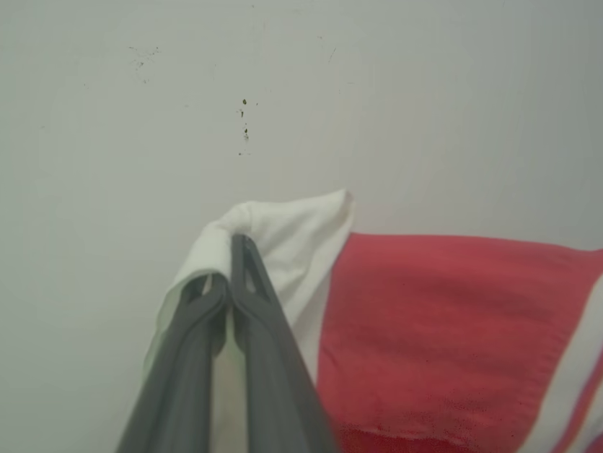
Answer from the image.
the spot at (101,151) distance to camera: 22.5 centimeters
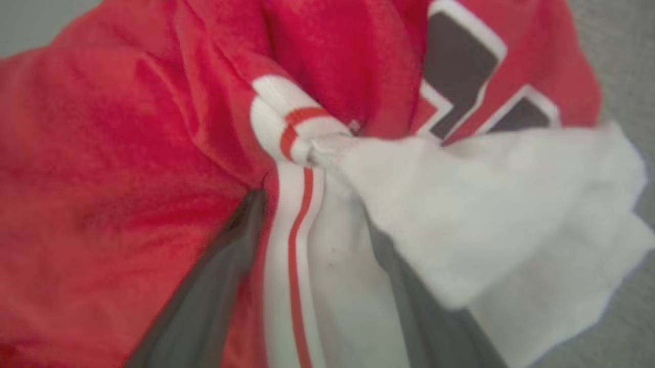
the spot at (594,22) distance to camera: 10.2 centimeters
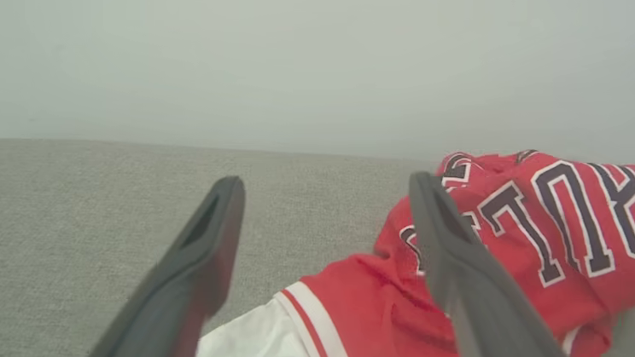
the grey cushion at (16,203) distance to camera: 34.3 centimeters
